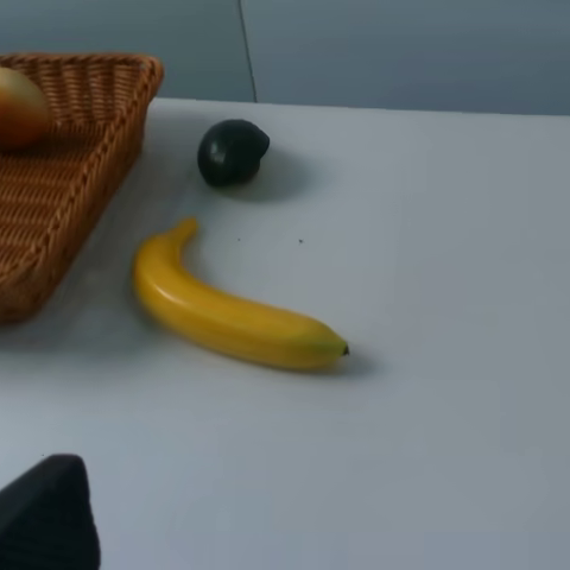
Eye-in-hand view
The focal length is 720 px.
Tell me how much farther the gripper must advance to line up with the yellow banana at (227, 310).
around 12.4 in
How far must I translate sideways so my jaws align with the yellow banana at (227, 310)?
left 2.8 in
